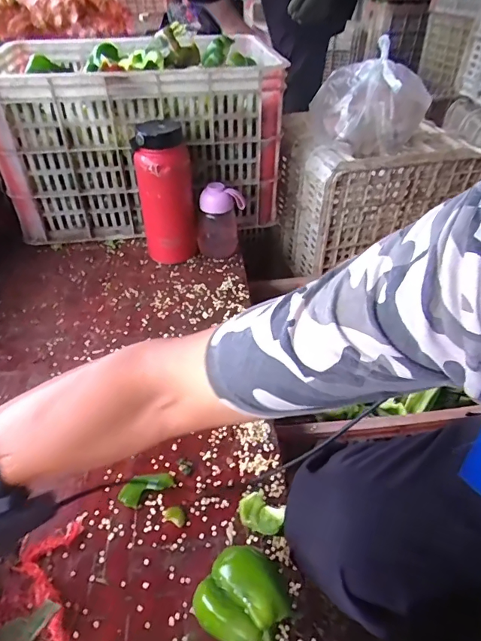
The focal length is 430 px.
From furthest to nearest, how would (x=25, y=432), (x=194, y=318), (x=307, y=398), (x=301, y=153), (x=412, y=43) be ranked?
(x=412, y=43), (x=301, y=153), (x=194, y=318), (x=25, y=432), (x=307, y=398)

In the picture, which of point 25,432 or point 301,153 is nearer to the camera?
point 25,432

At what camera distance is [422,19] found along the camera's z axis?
6.307 feet

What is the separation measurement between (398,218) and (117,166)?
0.54 m

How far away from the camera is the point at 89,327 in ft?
2.12

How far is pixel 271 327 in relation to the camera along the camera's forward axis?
0.915 feet

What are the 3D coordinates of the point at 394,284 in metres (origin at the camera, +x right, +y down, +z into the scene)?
(0.078, -0.018, 0.218)

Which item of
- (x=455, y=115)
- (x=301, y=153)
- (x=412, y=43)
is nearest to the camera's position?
(x=301, y=153)

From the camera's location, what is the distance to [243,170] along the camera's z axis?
0.78 meters

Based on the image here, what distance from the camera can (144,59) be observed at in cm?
73.6

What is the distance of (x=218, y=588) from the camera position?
1.119 feet

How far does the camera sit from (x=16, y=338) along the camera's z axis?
62.8cm

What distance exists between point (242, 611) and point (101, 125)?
2.262ft

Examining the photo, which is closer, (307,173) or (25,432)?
(25,432)

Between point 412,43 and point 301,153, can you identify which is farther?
point 412,43

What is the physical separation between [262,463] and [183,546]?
0.393 ft

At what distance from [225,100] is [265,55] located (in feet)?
0.66

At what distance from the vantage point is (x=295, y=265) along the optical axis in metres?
0.97

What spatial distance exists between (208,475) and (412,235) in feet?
1.16

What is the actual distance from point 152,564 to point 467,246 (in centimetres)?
38.6

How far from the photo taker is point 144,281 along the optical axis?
0.73 meters

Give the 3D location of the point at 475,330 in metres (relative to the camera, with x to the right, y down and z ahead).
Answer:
(0.106, 0.005, 0.193)

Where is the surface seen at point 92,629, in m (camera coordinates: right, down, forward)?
(-0.126, 0.263, 0.365)
